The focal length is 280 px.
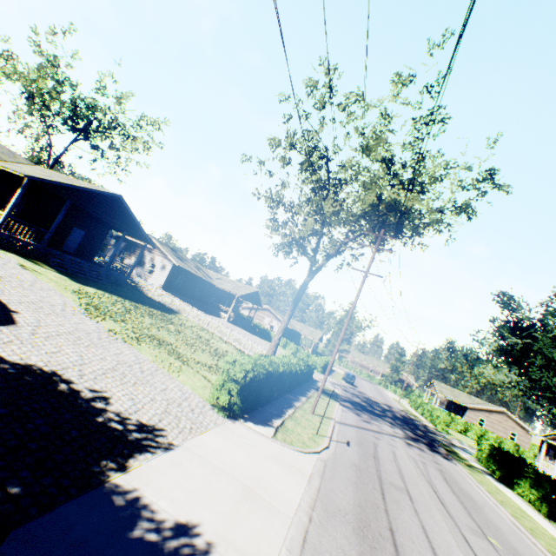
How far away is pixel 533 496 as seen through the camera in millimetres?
17688

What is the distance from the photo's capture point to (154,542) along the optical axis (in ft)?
14.1

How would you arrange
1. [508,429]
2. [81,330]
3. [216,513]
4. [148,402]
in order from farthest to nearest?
[508,429] → [81,330] → [148,402] → [216,513]

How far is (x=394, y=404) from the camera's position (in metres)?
44.2

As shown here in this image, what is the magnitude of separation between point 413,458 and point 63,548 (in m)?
18.1

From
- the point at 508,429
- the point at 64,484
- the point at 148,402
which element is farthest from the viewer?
the point at 508,429

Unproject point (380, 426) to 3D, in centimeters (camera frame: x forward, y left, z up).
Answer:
(2112, -776, -1132)

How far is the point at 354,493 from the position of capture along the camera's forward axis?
884 centimetres

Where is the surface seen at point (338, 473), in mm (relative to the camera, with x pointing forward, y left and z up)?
(9703, -2107, -6838)

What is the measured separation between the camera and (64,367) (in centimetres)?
789

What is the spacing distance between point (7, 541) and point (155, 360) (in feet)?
28.8

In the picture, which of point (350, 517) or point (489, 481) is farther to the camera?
point (489, 481)

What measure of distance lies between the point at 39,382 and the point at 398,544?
388 inches

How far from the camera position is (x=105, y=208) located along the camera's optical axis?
2092 cm

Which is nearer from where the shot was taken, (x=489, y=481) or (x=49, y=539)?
(x=49, y=539)

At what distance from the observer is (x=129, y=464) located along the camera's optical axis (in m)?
5.78

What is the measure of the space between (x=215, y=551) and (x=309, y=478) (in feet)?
15.3

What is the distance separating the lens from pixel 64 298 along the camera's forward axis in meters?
13.5

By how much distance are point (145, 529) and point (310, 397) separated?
16925 millimetres

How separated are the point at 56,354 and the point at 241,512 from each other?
272 inches

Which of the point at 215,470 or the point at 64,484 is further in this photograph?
the point at 215,470

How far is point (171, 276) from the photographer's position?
3488 cm

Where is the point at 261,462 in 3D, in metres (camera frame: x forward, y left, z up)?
(8.09, 0.47, -5.37)
